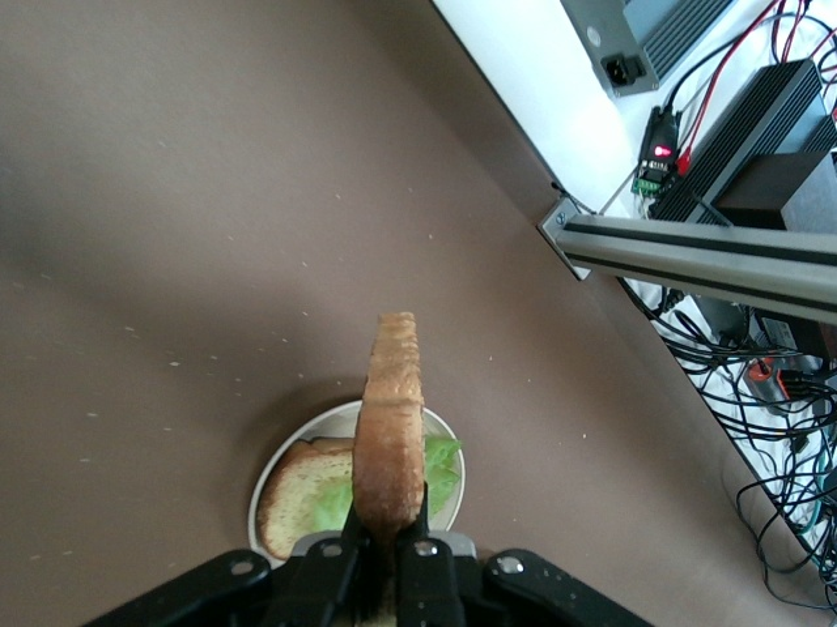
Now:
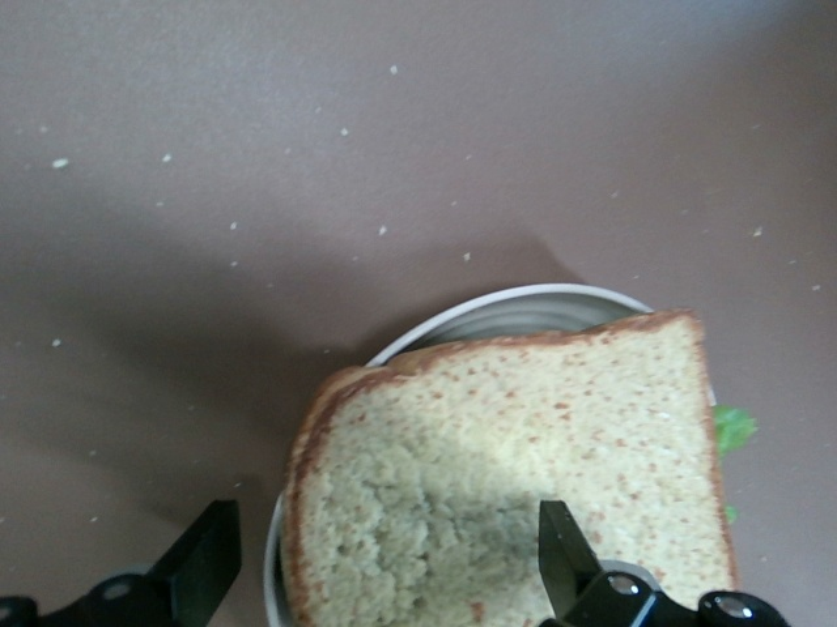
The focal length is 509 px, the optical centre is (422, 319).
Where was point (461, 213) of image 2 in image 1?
[337, 363]
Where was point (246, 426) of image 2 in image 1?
[242, 457]
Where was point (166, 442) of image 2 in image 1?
[208, 465]
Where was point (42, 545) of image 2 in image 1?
[155, 509]
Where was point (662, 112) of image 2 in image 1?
[433, 312]
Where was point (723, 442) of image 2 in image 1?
[455, 460]
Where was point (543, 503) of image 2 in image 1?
on the gripper
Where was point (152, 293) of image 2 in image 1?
[206, 405]
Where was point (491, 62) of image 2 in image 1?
[350, 302]
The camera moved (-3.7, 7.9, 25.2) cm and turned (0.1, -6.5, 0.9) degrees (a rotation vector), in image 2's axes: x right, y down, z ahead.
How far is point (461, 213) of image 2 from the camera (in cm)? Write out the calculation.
Match in image 1: (337, 363)
Lens distortion: small
With the camera's turn undone = (337, 363) rotated by (-0.1, 6.5, -0.9) degrees = (396, 364)
Shift in y = 364 - 213 = 151 px
Pixels from centre = 364 - 319 = 45 px
Depth = (focal length · move down - pixels from centre · move ahead) / shift = (509 · 7.9 - 45 · 25.2) / 151 = (4021.1 - 1134) / 151 = 2887.1 / 151 = 19.1 cm
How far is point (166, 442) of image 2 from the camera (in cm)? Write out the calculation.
Match in image 1: (208, 465)
Lens distortion: small
With the camera's turn undone = (208, 465) rotated by (-0.1, 6.5, -0.9) degrees = (275, 463)
Shift in x = 275 - 166 = 109 px
Pixels from centre = 275 - 422 = -147 px
Depth = (focal length · move right - pixels from centre · move ahead) / shift = (509 · (-3.7) - (-147) · 25.2) / 109 = (-1883.3 - (-3704.4)) / 109 = 1821.1 / 109 = 16.7 cm
